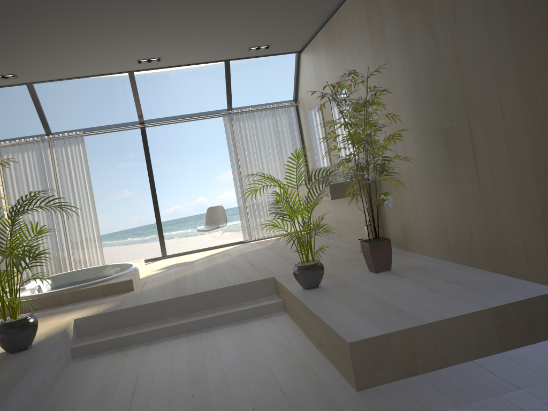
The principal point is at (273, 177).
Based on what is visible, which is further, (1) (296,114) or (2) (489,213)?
(1) (296,114)

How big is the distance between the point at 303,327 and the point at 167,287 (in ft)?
6.28

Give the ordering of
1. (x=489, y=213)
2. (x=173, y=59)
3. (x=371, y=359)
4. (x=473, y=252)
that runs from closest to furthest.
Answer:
(x=371, y=359) < (x=489, y=213) < (x=473, y=252) < (x=173, y=59)

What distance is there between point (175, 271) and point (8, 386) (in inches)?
124

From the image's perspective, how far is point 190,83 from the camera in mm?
17612

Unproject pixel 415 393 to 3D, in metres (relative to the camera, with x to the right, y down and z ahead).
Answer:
(0.72, 1.10, 2.41)

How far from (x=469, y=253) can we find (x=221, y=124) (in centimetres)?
1466

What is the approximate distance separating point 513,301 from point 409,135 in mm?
1913

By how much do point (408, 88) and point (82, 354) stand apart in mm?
3588

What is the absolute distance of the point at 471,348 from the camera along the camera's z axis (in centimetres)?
267

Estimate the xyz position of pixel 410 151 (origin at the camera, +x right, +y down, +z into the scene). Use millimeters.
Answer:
(1244, -232, 4327)

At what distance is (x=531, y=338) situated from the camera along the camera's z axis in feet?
8.99

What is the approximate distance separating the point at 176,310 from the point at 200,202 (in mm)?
13310

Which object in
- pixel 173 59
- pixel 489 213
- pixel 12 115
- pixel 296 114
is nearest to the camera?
pixel 489 213

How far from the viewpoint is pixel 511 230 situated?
3.16 m

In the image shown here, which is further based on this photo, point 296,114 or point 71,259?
point 296,114

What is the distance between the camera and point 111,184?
16.7 metres

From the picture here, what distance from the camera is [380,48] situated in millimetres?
4569

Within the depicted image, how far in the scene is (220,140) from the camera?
58.0 ft

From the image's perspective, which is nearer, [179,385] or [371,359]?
[371,359]

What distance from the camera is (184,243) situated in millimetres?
17404

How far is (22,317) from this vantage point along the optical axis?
11.4 feet

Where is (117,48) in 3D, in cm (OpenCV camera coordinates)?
(-185, -151, 560)
